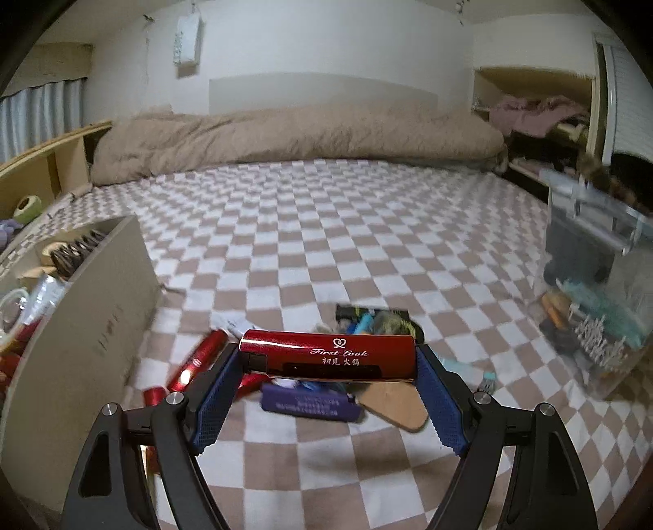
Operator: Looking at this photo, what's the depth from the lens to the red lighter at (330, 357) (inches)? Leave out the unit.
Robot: 4.0
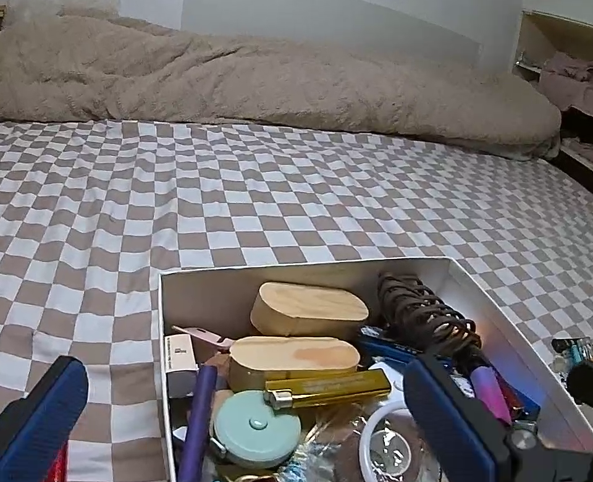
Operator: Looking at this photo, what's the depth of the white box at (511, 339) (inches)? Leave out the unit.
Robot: 10.5
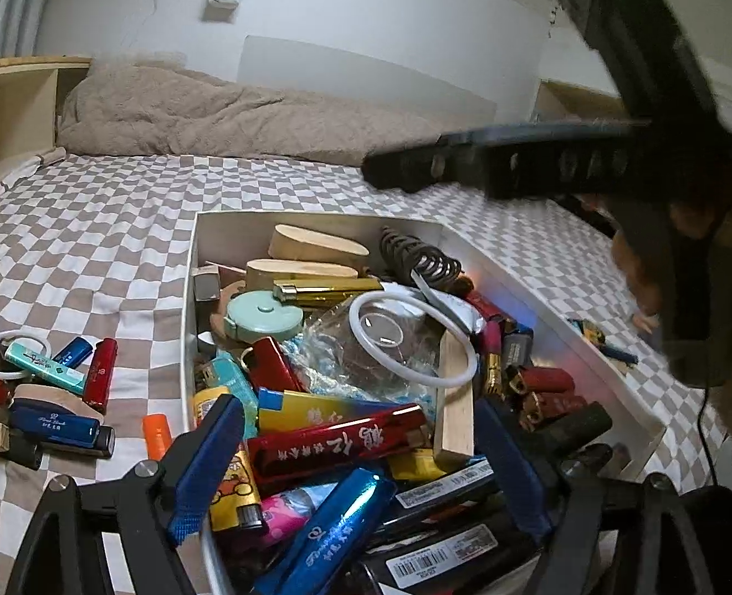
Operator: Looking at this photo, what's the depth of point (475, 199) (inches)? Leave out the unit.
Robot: 40.3
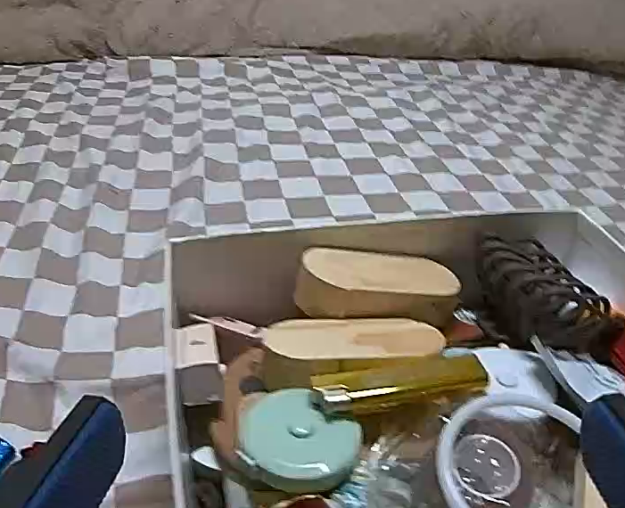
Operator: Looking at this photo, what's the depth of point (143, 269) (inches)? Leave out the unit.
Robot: 17.3
